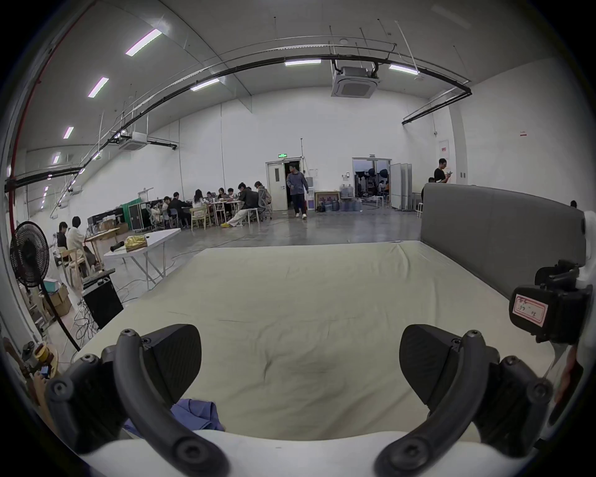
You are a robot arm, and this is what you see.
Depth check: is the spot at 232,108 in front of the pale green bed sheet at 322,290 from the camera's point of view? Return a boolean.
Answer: False
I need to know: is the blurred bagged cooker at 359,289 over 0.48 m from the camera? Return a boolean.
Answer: Not in this picture
